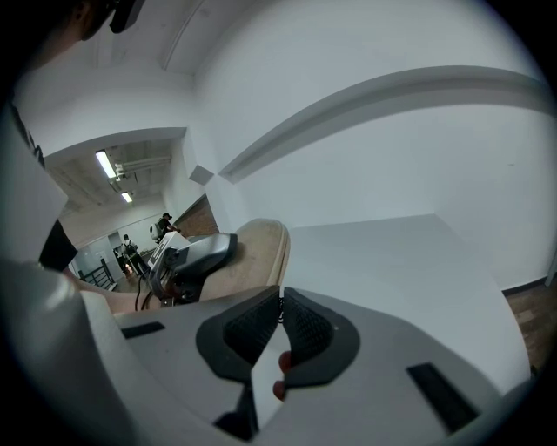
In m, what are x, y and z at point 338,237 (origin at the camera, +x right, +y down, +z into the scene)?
(0.329, 0.078, 0.706)

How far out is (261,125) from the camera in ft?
2.644

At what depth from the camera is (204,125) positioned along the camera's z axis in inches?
47.10

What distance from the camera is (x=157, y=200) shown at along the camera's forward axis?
4.244 metres

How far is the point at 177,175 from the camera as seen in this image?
2.475 m

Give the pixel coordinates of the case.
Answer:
(257, 248)

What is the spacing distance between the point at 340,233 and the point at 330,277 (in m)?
0.370

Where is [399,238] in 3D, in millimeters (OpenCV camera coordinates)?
(535, 65, 465)

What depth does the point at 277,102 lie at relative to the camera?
2.222ft

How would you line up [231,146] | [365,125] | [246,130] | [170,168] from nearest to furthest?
1. [365,125]
2. [246,130]
3. [231,146]
4. [170,168]

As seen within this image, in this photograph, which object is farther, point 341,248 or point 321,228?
point 321,228

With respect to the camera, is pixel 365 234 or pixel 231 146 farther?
pixel 231 146

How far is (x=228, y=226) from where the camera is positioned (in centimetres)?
147.9

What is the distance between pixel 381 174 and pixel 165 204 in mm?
6801

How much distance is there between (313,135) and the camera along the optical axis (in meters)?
0.774

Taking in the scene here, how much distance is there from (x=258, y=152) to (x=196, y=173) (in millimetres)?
819

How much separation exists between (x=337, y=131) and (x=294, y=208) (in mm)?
640

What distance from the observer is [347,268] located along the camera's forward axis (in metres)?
0.443
